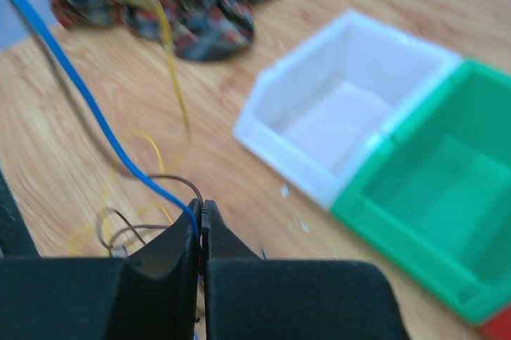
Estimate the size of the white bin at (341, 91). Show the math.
Physical span: about 18.8 cm
Edges: (272, 166), (395, 29)
Span in the image = sqrt((395 - 272)^2 + (166 - 29)^2) = 184 px
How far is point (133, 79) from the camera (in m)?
0.419
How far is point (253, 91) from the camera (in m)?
0.292
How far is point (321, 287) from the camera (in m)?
0.032
